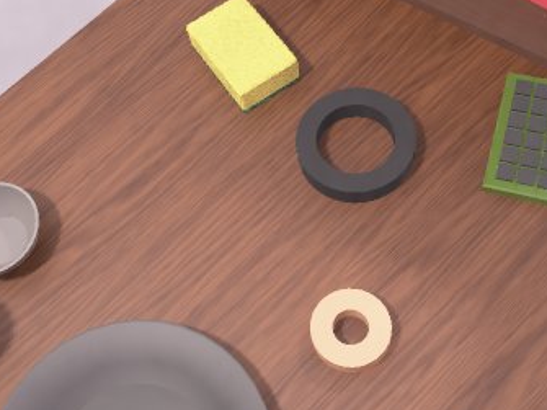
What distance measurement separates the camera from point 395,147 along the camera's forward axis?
80.1cm

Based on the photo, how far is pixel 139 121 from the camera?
0.872m

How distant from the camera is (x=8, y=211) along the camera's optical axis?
32.89 inches

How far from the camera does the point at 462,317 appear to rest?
0.750 meters

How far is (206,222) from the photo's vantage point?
0.815 metres

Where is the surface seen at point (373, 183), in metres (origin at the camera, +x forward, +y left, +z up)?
(0.787, -0.093, 0.020)

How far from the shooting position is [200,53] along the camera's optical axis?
0.885 m

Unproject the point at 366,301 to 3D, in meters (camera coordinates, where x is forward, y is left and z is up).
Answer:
(0.746, -0.082, -0.085)

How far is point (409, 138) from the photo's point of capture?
0.803m

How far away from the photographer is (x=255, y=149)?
33.21 inches

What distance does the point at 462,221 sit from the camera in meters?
0.788

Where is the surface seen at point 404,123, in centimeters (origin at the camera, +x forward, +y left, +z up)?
(81.1, -12.5, 7.9)
